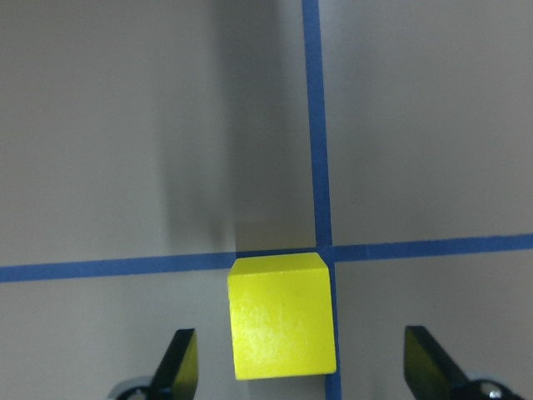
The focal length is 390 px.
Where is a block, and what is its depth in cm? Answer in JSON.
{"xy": [280, 293], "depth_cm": 18.6}
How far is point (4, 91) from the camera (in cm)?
23.2
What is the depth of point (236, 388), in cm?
23.7
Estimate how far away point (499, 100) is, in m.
0.230
